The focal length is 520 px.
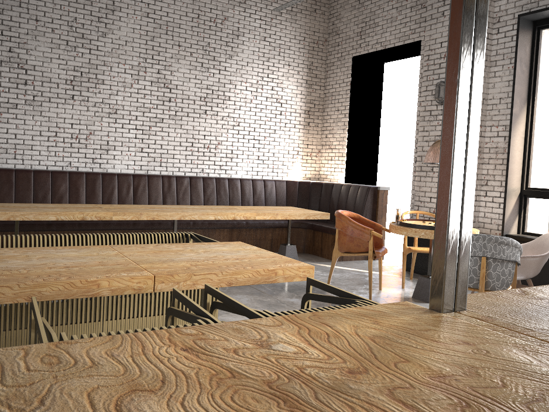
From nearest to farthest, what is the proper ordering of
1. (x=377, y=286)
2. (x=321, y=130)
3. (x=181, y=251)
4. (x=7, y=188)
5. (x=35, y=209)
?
(x=181, y=251) → (x=35, y=209) → (x=377, y=286) → (x=7, y=188) → (x=321, y=130)

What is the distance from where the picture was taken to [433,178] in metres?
6.94

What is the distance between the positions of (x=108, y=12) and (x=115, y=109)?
4.65 ft

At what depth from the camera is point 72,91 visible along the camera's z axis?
7.41 metres

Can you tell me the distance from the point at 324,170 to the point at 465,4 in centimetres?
853

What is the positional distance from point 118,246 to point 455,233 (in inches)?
109

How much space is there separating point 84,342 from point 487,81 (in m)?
6.73

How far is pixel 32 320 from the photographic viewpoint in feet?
7.35

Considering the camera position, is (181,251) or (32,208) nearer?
(181,251)

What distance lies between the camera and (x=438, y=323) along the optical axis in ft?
3.52

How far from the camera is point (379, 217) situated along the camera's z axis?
26.4 feet

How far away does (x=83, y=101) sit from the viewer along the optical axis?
24.6 feet

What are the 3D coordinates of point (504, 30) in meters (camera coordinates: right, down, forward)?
(2.88, -2.19, 6.42)

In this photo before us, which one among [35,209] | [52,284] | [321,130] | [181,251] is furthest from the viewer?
[321,130]

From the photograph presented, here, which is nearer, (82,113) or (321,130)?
(82,113)

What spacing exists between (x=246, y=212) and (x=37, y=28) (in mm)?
3885

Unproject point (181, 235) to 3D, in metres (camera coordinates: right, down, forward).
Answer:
(-0.82, 0.26, 4.60)

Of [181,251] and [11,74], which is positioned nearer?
[181,251]

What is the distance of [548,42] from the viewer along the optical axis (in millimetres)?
6253

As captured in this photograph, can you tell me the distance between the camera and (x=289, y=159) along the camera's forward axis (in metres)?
9.40

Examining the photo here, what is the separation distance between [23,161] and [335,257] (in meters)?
4.52

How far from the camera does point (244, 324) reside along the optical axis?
39.1 inches

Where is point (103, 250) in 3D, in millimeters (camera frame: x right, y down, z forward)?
(-1080, 283, 3293)
